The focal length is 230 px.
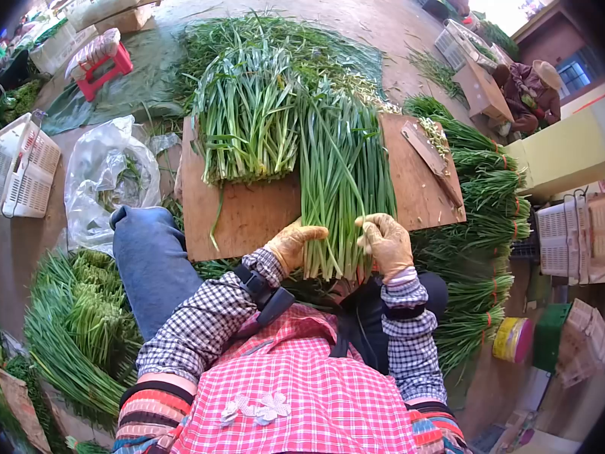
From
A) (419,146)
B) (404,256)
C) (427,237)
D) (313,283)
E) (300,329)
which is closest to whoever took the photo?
(404,256)

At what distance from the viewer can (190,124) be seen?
444mm

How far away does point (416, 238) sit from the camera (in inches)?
37.64

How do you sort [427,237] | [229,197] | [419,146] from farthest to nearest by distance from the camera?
[427,237], [419,146], [229,197]

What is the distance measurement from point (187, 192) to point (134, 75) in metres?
1.113

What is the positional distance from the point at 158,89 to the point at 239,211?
3.132 feet

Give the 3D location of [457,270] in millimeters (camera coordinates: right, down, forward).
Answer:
(635, 170, 786)

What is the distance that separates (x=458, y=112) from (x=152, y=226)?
1.965 metres

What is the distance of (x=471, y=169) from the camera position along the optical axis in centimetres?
73.2

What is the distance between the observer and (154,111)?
2.581 ft

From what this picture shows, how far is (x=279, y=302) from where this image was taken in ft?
1.157

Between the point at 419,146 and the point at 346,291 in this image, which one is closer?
the point at 419,146

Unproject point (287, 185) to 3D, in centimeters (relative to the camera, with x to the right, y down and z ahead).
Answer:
(-3.1, -8.6, 47.9)

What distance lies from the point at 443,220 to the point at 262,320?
0.546 m

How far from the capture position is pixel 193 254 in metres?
0.420

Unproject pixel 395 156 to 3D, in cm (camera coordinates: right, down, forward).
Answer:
(24.9, -19.0, 56.7)

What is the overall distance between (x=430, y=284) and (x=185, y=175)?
569mm

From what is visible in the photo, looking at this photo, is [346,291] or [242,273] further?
[346,291]

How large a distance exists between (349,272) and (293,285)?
28.5 cm

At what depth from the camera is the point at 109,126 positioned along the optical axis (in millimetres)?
580

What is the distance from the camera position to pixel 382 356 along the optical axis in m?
0.410

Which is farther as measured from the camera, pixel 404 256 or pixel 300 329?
pixel 300 329

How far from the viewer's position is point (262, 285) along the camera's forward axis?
13.80 inches
